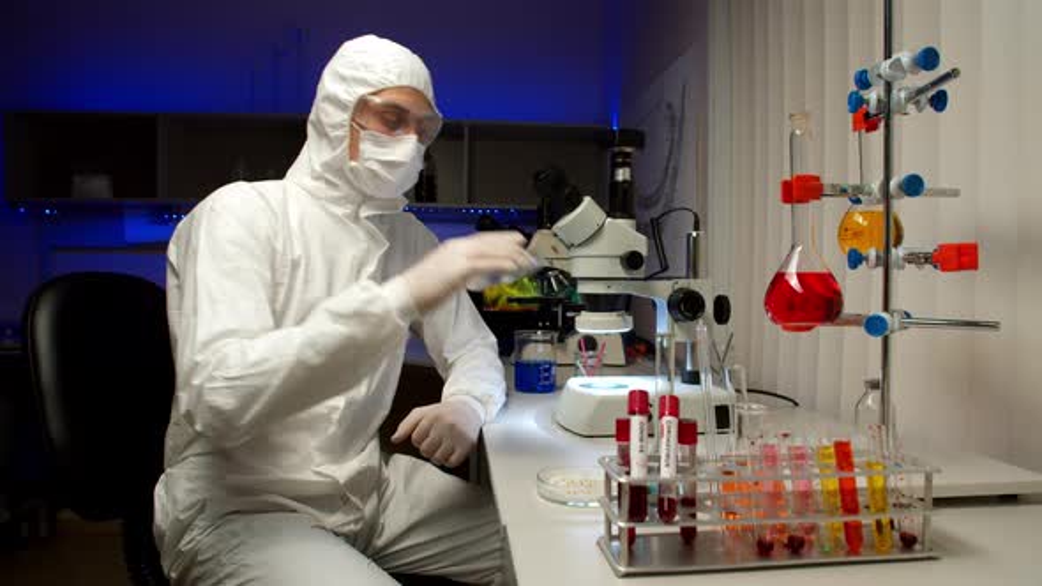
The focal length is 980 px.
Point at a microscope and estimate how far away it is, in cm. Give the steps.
Pixel: (606, 313)
Endpoints: (557, 172), (702, 429)
Apparent span = √((702 − 557)² + (429 − 172)²) = 295 px
Actual span ≈ 39.0 cm
Depth = focal length × actual span ÷ apparent span = 980 × 39.0 ÷ 295 = 129.6 cm
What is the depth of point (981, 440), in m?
1.130
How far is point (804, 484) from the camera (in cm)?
84.1
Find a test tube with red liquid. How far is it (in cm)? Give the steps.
Pixel: (638, 454)
Endpoints: (638, 389), (638, 521)
Apparent span = 521 − 389 = 132 px
Actual span ≈ 11.3 cm
Depth = focal length × actual span ÷ apparent span = 980 × 11.3 ÷ 132 = 83.9 cm
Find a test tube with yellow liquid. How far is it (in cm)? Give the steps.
Pixel: (880, 491)
Endpoints: (875, 424), (883, 553)
Apparent span = √((883 − 875)² + (553 − 424)²) = 129 px
Actual span ≈ 11.1 cm
Depth = focal length × actual span ÷ apparent span = 980 × 11.1 ÷ 129 = 84.3 cm
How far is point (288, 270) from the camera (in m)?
1.245
